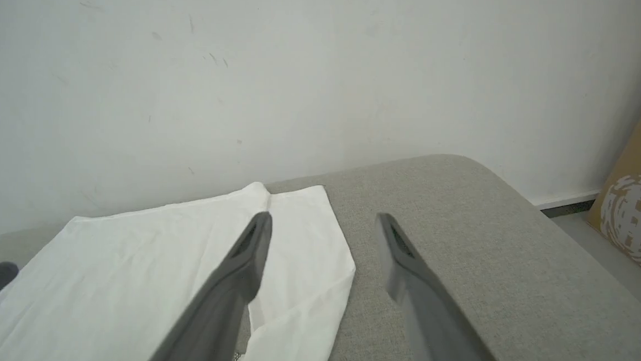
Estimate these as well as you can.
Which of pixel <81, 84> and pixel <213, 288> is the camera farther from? Pixel <81, 84>
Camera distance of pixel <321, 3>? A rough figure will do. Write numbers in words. Forty-five centimetres
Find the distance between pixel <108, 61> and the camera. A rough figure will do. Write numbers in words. Forty-seven centimetres
